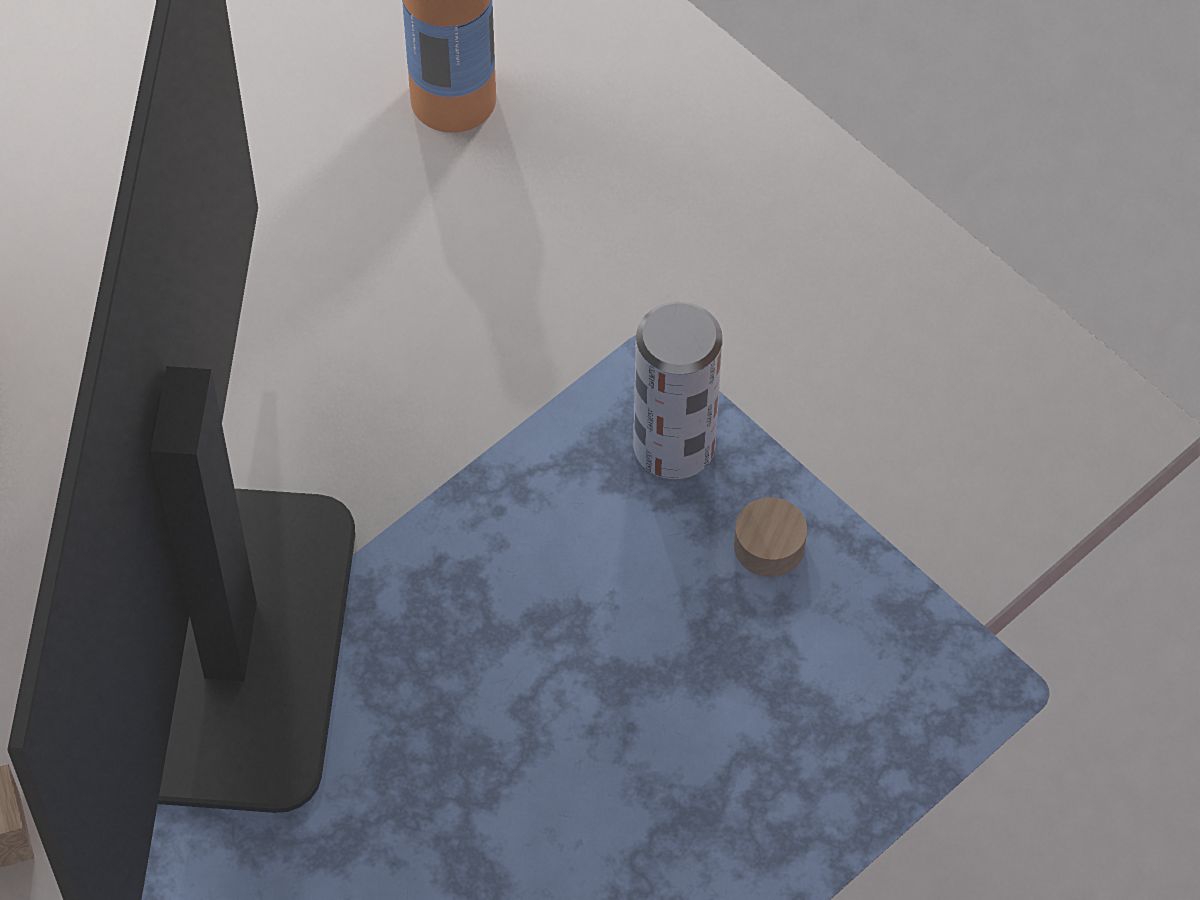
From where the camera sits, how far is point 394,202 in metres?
2.08

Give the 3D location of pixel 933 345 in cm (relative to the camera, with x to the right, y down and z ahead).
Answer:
(22.1, -6.9, 202.5)

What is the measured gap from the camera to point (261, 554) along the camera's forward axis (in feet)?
6.33

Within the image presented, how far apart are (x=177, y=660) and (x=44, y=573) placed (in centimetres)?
35.1

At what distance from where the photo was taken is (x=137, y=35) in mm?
2158

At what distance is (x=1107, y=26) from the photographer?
3.15 metres

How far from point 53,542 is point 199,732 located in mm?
428

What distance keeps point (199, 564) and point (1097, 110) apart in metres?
1.58

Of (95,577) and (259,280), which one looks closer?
(95,577)

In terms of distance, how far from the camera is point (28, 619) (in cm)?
191.6

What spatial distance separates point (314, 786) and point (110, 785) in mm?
251

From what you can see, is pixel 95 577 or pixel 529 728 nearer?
pixel 95 577

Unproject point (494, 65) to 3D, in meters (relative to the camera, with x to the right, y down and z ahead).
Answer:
(-0.072, -0.263, 2.093)

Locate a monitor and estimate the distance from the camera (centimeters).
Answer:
(172, 518), 171.3 centimeters

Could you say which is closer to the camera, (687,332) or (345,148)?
(687,332)

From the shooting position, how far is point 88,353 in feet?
4.96

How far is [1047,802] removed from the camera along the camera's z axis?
2.70 meters

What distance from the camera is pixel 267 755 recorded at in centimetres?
185.6
